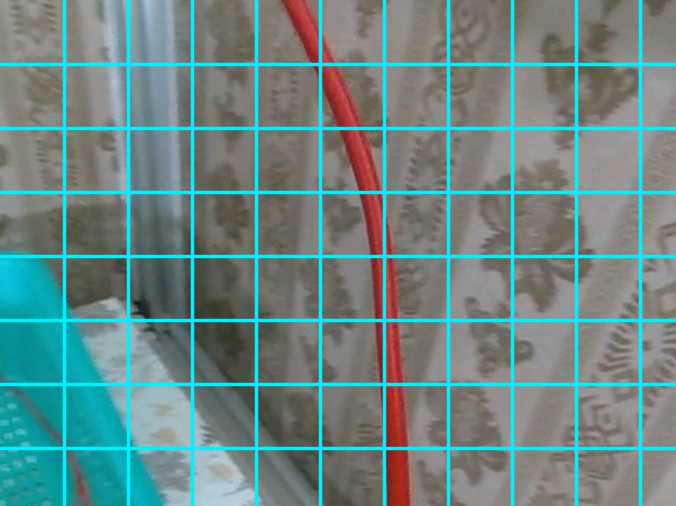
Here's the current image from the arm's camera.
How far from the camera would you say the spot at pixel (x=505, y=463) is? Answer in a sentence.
It's 0.348 m away.
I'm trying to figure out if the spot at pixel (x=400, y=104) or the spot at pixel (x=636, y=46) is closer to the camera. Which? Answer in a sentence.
That's the spot at pixel (x=636, y=46).
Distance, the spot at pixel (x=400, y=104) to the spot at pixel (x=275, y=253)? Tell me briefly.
roughly 0.191 m
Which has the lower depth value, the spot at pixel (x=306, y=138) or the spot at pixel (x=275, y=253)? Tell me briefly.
Going with the spot at pixel (x=306, y=138).
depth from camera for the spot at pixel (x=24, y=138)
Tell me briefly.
Estimated at 0.569 m.
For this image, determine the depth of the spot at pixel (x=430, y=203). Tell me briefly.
0.350 m or so.
